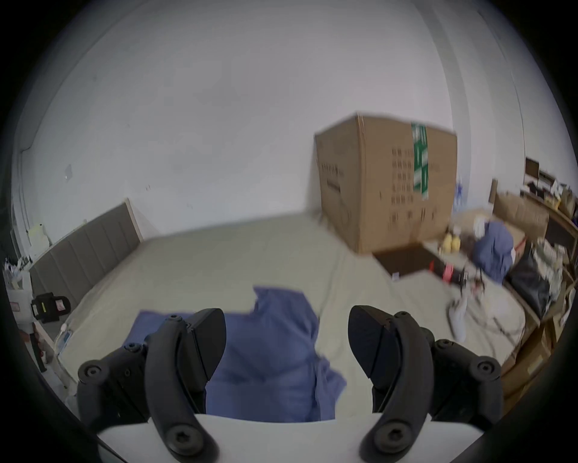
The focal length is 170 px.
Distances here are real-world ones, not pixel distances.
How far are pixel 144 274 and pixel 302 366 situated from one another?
856mm

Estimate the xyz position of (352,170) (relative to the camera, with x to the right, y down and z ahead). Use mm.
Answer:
(225, -221, 561)

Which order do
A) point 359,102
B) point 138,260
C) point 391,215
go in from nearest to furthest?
point 391,215
point 138,260
point 359,102

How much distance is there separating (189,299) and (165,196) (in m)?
0.931

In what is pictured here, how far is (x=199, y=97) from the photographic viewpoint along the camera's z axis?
78.7 centimetres

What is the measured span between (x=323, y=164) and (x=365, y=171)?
0.471m

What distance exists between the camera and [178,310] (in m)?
0.456

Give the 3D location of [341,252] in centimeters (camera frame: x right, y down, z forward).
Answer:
(21.1, 8.2, 66.8)

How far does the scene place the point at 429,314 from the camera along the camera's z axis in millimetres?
328

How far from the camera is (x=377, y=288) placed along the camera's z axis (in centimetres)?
46.3

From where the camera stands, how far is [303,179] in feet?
3.599

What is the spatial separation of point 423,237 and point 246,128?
1.140 metres

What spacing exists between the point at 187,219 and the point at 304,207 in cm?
87.6

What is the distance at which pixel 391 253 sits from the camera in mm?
611

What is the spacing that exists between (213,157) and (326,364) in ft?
3.875

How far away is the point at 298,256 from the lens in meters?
0.680

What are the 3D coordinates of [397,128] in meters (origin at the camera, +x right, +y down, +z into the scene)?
(0.365, -0.346, 0.432)

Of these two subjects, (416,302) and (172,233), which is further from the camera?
(172,233)

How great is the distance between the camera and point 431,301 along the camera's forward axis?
0.360m

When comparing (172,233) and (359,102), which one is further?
(172,233)

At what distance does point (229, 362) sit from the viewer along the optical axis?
0.998ft

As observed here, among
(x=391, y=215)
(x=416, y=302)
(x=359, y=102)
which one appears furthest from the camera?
(x=359, y=102)

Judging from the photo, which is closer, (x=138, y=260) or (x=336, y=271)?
(x=336, y=271)
